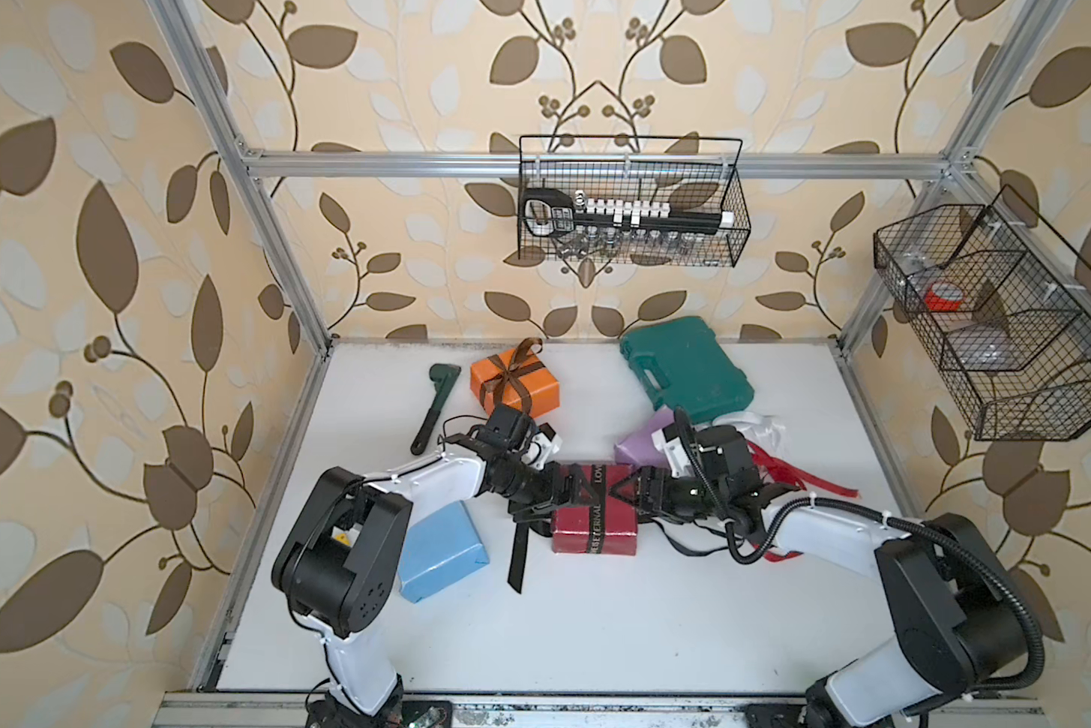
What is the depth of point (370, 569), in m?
0.484
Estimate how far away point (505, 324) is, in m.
1.222
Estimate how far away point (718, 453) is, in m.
0.704
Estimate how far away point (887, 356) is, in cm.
114.1
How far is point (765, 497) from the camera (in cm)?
68.4
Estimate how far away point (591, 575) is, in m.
0.901
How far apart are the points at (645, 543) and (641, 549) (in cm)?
1.6
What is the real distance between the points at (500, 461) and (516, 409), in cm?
8.9
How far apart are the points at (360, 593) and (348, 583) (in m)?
0.016
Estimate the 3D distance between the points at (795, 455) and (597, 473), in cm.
39.6
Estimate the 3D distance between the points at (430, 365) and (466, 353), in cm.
9.1
